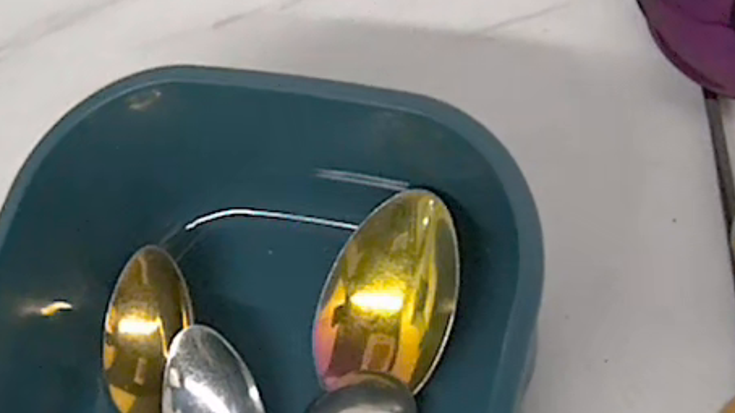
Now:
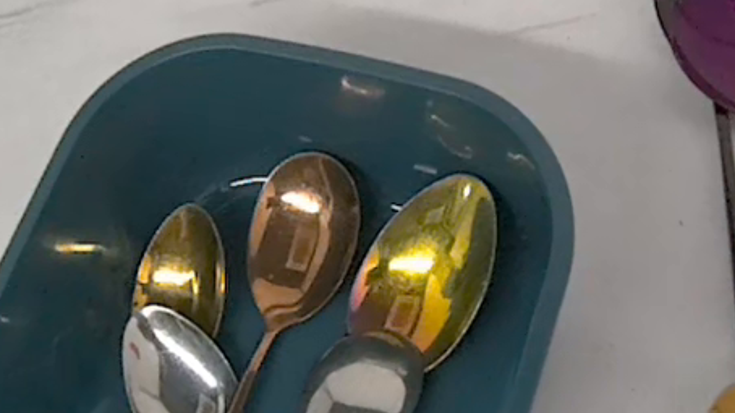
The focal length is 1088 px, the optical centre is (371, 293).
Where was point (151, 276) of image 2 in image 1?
[117, 326]
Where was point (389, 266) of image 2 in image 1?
[355, 301]
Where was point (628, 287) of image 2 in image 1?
[622, 295]
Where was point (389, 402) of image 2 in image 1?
out of view
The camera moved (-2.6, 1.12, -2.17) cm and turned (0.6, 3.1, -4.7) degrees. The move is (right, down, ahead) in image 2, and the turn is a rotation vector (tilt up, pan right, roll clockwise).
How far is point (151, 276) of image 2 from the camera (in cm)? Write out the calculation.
Same point in image 1: (117, 326)
Lens distortion: small
With the camera's turn undone = (117, 326) rotated by (-0.6, -3.1, 4.7) degrees = (52, 314)
Disparity in x = 52 - 151 = -99 px
Pixels from centre = 52 - 371 = -319 px
Depth = (focal length · move right - pixels from centre · move ahead) / disparity = (1088 · (-2.6) - (-319) · (-2.17)) / (-99) = (-2828.8 - 692.23) / (-99) = -3521.03 / (-99) = 35.6 cm
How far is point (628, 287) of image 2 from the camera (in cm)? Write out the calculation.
Same point in image 1: (622, 295)
Lens distortion: small
With the camera's turn undone = (622, 295) rotated by (-0.6, -3.1, 4.7) degrees = (559, 324)
Disparity in x = 559 - 628 = -69 px
Pixels from centre = 559 - 371 = 188 px
Depth = (focal length · move right - pixels from centre · move ahead) / disparity = (1088 · (-2.6) - 188 · (-2.17)) / (-69) = (-2828.8 - (-407.96)) / (-69) = -2420.84 / (-69) = 35.1 cm
